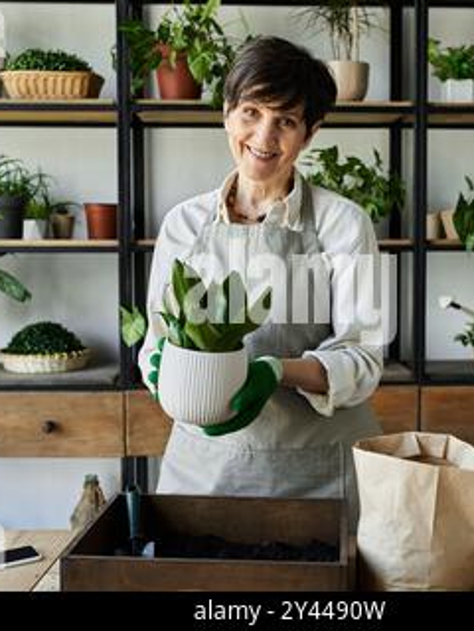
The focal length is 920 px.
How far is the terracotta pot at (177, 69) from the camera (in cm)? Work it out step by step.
Endpoints: (167, 45), (167, 100)
True span ≈ 16.8 cm
Apparent span = 100 − 45 = 55 px
Depth = focal length × true span / apparent span = 920 × 16.8 / 55 = 281.0 cm
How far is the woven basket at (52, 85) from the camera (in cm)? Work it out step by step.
Endpoints: (2, 85), (102, 85)
True span ≈ 30.2 cm
Apparent span = 102 − 2 = 100 px
Depth = focal length × true span / apparent span = 920 × 30.2 / 100 = 277.8 cm
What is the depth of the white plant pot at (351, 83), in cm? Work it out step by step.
Endpoints: (349, 59), (349, 101)
True span ≈ 13.0 cm
Apparent span = 101 − 59 = 42 px
Depth = focal length × true span / apparent span = 920 × 13.0 / 42 = 284.8 cm
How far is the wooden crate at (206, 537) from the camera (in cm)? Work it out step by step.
Endpoints: (62, 552), (355, 552)
True span ≈ 35.7 cm
Apparent span = 355 − 62 = 293 px
Depth = focal length × true span / apparent span = 920 × 35.7 / 293 = 112.1 cm
